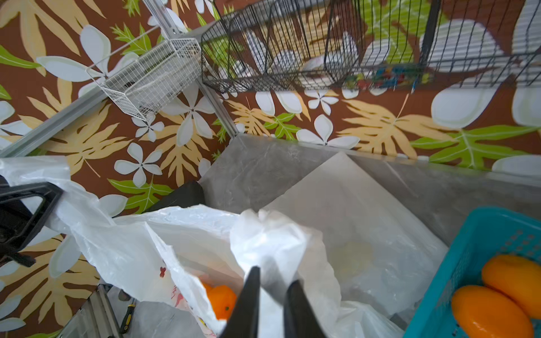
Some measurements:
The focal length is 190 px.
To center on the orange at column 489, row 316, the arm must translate right.
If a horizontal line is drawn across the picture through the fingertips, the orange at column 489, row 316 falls below it.
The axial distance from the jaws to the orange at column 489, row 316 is 8.2cm.
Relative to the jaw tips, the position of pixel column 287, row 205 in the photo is higher.
